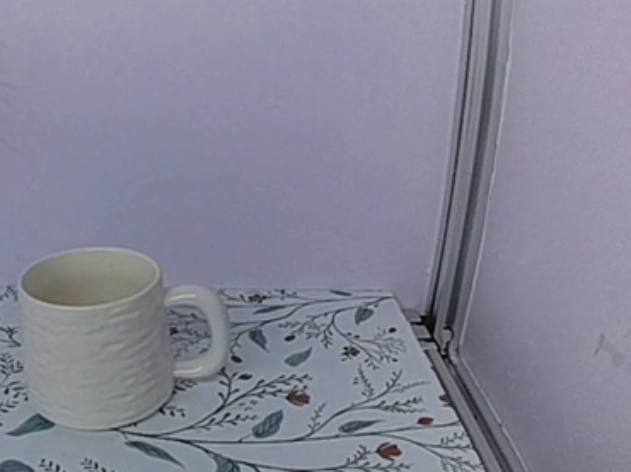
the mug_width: 5.0 in.
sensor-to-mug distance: 12.7 in.
